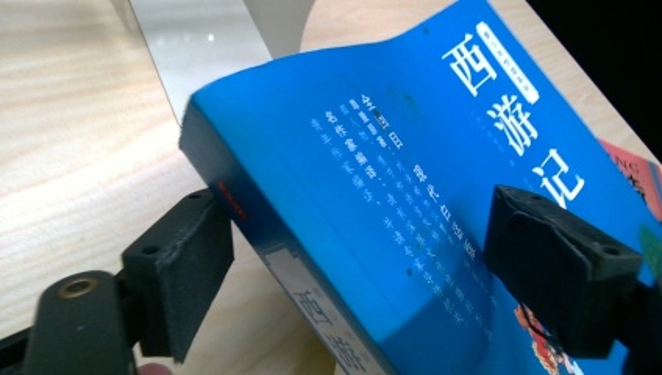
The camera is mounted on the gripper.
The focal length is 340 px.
Estimate the camera's range to the spot at pixel [295, 185]. (in millimetres) Answer in a sentence.
Answer:
The distance from the camera to the spot at pixel [295, 185] is 92 mm.
Compute the depth of the spot at pixel [222, 302] in camera coordinates. (in millimetres) Answer in a sentence.
Answer:
The spot at pixel [222, 302] appears at a camera distance of 184 mm.
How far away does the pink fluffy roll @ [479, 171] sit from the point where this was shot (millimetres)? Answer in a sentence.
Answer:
This photo doesn't show any pink fluffy roll.
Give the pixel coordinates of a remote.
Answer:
This image doesn't seem to have a remote in it.
Give a pixel on the blue paperback, and its distance along the optical axis in millimetres.
Answer:
[375, 194], 104 mm
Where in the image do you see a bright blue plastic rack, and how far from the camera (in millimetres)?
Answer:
I don't see a bright blue plastic rack.
